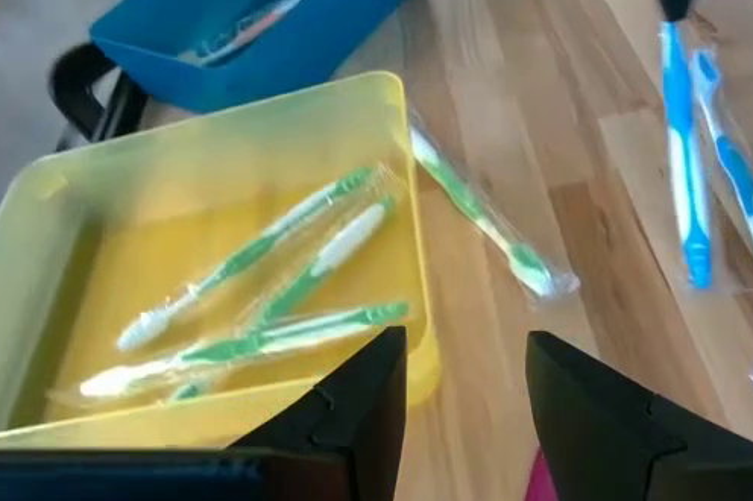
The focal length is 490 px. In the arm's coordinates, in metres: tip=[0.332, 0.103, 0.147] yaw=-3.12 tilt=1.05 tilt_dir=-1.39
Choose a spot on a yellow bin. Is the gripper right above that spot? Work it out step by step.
Yellow bin: at (223, 128)
Spot straight below the gripper: (529, 499)
Offset right in the picture ≈ -0.152 m
Offset up in the picture ≈ 0.208 m
Picture right, in the arm's axes = (cos(yaw), sin(yaw)) = (cos(-3.12), sin(-3.12)) = (-1.000, -0.022)
Picture up, in the arm's axes = (-sin(yaw), cos(yaw)) = (0.022, -1.000)
Move = offset right × picture right + offset up × picture up = -0.152 × (-1.000, -0.022) + 0.208 × (0.022, -1.000) = (0.157, -0.205) m
Goal = tip + move = (0.332, 0.103) + (0.157, -0.205) = (0.489, -0.102) m
Length of the move = √(0.157² + (-0.205)²) = 0.258 m
Lined up (within 0.02 m)? 0.258 ≥ 0.02, so no
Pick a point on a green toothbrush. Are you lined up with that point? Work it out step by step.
Green toothbrush: at (491, 233)
Spot straight below the gripper: (529, 499)
Offset right in the picture ≈ -0.001 m
Offset up in the picture ≈ 0.143 m
Picture right, in the arm's axes = (cos(yaw), sin(yaw)) = (cos(-3.12), sin(-3.12)) = (-1.000, -0.022)
Picture up, in the arm's axes = (-sin(yaw), cos(yaw)) = (0.022, -1.000)
Move = offset right × picture right + offset up × picture up = -0.001 × (-1.000, -0.022) + 0.143 × (0.022, -1.000) = (0.004, -0.143) m
Goal = tip + move = (0.332, 0.103) + (0.004, -0.143) = (0.336, -0.040) m
Length of the move = √(0.004² + (-0.143)²) = 0.143 m
Lined up (within 0.02 m)? 0.143 ≥ 0.02, so no
